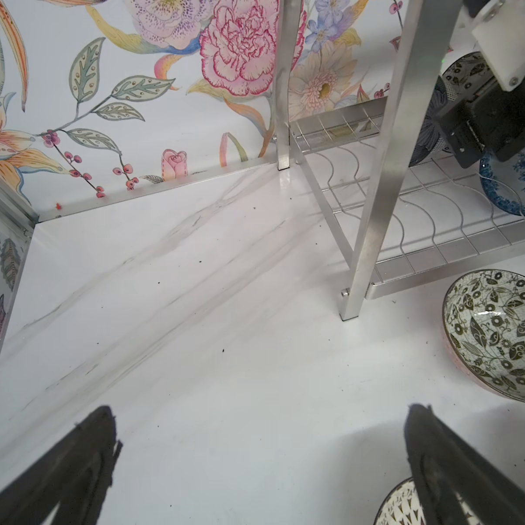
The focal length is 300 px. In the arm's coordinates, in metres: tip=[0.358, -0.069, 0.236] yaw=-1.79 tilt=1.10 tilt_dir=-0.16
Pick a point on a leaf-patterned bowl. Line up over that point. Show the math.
Leaf-patterned bowl: pixel (520, 341)
Spot straight below the gripper: (286, 463)
Error right in the picture ~ 0.245 m
Error up in the picture ~ 0.091 m
Picture right, in the arm's axes = (cos(yaw), sin(yaw)) = (cos(-1.79), sin(-1.79)) = (-0.217, -0.976)
Picture up, in the arm's axes = (-sin(yaw), cos(yaw)) = (0.976, -0.217)
Move = error right * picture right + error up * picture up = 0.245 * (-0.217, -0.976) + 0.091 * (0.976, -0.217) = (0.036, -0.259) m
Goal = tip + move = (0.358, -0.069) + (0.036, -0.259) = (0.394, -0.328) m
Distance to move = sqrt(0.036**2 + (-0.259)**2) = 0.261 m
Lined up before moving (within 0.02 m)? 0.261 >= 0.02, so no
